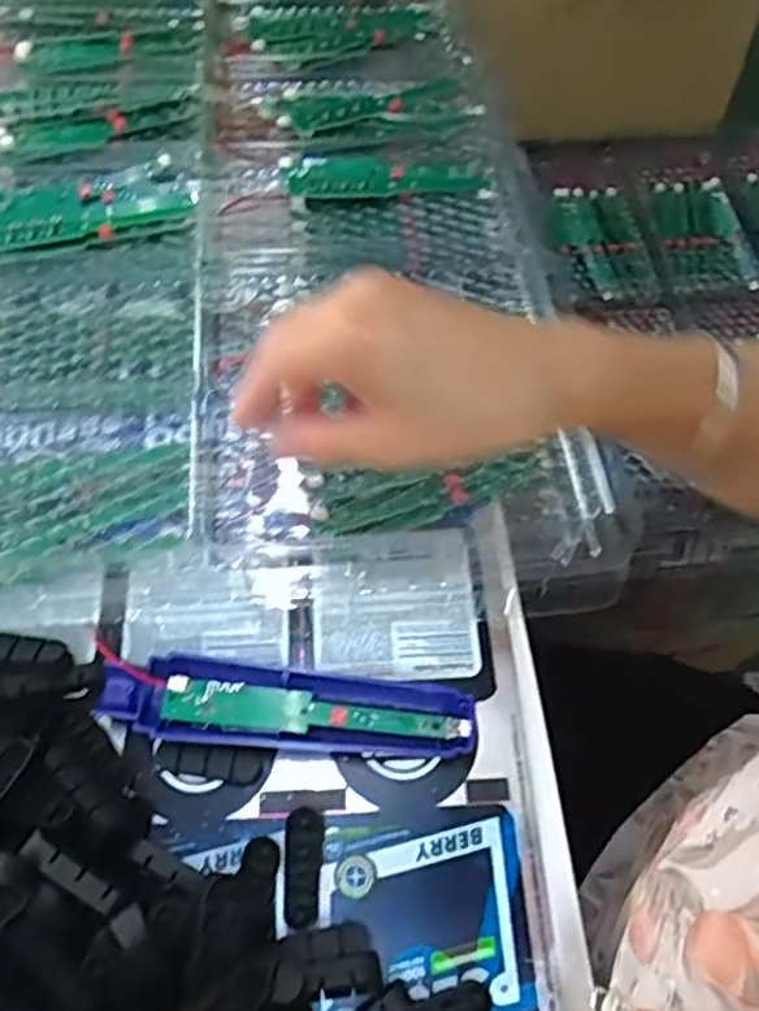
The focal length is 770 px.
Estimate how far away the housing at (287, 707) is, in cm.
36.4
